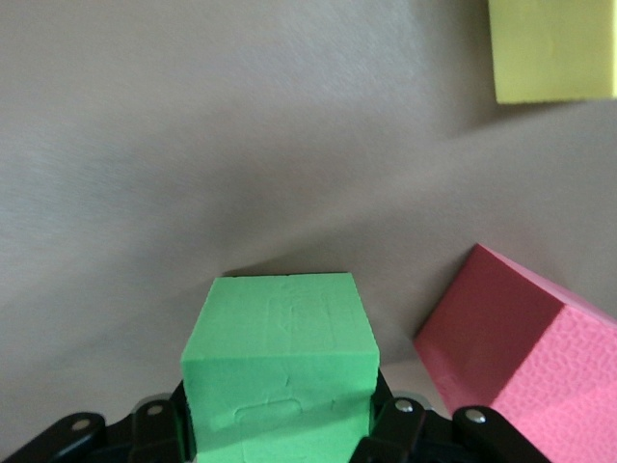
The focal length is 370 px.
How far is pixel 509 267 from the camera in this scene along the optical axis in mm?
148

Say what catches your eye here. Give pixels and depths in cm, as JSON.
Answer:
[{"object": "green foam cube", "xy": [280, 362], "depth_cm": 10.9}]

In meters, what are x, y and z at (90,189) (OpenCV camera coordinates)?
(-0.093, -0.018, 0.156)

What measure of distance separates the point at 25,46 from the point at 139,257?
90 mm

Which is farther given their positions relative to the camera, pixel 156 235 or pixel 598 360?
pixel 156 235

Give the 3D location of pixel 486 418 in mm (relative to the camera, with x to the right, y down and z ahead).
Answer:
(49, 52, 104)

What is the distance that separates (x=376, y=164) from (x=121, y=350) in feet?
0.490

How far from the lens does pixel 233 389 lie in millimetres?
111

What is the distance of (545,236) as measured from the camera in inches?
6.74

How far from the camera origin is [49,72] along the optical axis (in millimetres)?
141

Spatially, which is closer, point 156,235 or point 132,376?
point 156,235

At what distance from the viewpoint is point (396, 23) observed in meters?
0.141

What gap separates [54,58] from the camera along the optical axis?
140 mm

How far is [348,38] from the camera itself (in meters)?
0.142

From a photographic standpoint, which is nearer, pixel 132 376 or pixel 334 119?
pixel 334 119

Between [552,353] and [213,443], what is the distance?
0.372ft

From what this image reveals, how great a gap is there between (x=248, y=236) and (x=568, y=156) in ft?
0.470

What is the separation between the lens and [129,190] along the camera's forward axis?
0.513ft
